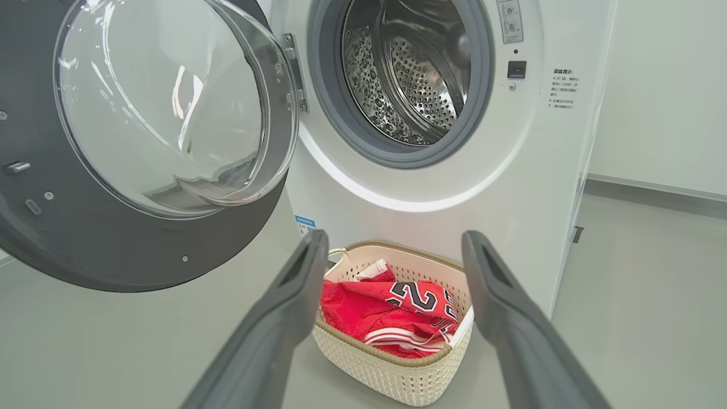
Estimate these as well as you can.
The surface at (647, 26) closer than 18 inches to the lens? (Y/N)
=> N
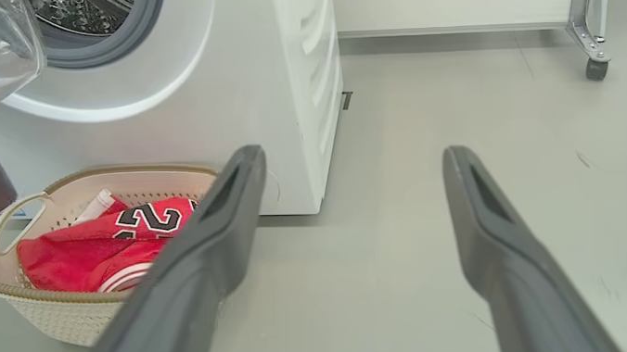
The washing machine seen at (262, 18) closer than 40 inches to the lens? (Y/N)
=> Y
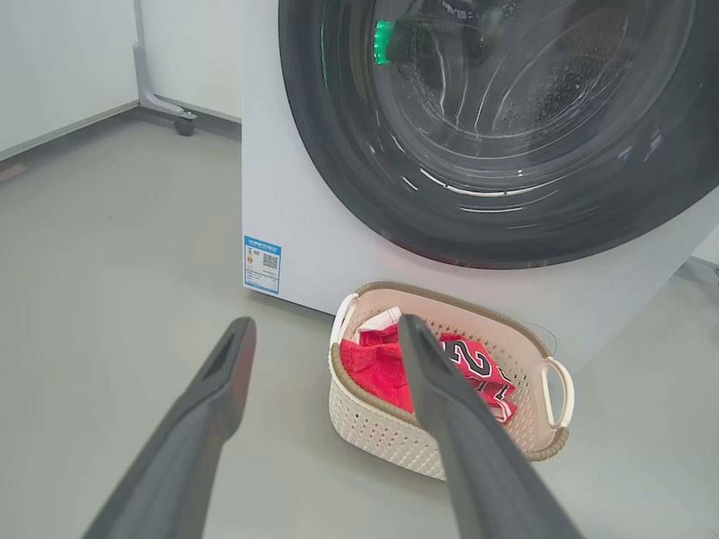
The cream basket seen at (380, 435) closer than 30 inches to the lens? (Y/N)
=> Y
